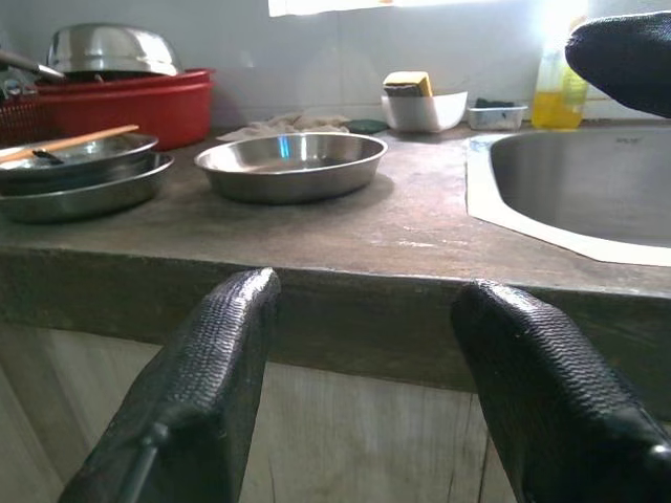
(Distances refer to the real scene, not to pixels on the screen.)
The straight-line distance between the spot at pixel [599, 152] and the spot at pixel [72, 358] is 733 mm.
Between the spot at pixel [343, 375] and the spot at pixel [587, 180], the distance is 548 mm.
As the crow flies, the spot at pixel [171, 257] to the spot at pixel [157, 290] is 32 mm.
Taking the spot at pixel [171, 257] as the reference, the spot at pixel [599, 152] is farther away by 350 mm.
